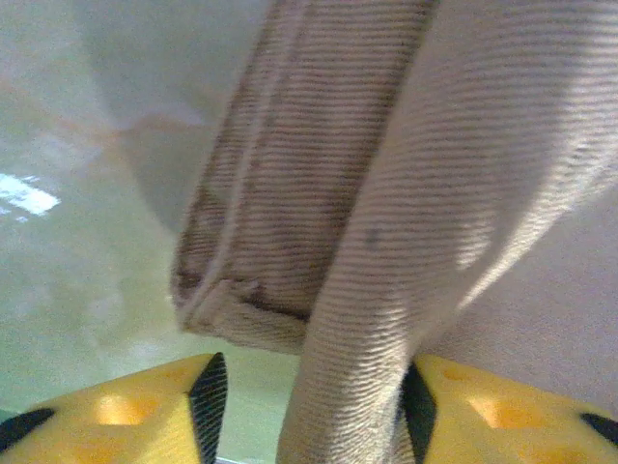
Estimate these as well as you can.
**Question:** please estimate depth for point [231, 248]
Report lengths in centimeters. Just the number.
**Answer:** 8.9

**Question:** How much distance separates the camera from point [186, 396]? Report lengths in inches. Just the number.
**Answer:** 2.7

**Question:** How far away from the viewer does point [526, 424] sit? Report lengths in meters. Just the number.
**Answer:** 0.067

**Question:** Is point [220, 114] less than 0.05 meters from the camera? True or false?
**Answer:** False

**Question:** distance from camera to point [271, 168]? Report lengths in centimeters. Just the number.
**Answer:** 8.5

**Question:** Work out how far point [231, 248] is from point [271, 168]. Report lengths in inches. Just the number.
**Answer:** 0.8

